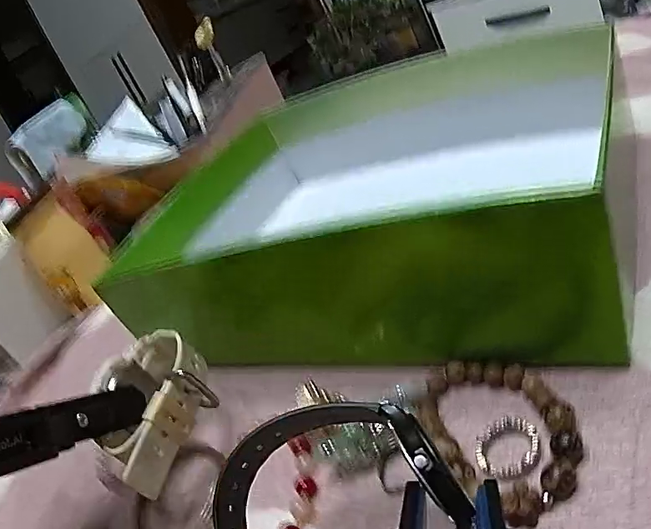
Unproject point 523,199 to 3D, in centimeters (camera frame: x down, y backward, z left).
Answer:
(-1.9, -13.1, -5.2)

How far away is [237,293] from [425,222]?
100 mm

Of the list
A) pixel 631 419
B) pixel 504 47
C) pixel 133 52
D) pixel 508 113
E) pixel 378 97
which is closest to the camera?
pixel 631 419

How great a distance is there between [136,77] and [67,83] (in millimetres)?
626

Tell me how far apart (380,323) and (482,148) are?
0.638 feet

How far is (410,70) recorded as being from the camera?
33.0cm

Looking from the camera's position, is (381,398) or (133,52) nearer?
(381,398)

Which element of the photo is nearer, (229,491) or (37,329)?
(229,491)

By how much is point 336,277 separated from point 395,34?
201.4 cm

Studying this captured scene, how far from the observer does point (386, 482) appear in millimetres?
168

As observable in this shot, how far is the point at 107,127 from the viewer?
2.146 feet

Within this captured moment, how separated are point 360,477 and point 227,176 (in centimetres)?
26.5

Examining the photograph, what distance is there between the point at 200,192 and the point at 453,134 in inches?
7.09

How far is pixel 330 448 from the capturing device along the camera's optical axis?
0.622ft

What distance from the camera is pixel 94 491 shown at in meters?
0.259

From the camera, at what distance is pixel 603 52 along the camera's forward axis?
258mm

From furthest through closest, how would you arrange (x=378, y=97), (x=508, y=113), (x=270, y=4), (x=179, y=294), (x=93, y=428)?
1. (x=270, y=4)
2. (x=378, y=97)
3. (x=508, y=113)
4. (x=179, y=294)
5. (x=93, y=428)

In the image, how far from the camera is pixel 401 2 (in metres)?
1.873

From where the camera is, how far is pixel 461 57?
30.7 centimetres

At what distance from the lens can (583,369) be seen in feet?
0.530

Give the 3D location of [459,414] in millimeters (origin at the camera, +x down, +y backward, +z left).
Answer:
(54, -176, -48)

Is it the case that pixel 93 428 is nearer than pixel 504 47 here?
Yes

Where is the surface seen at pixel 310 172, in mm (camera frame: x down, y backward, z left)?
(-77, -429, 15)
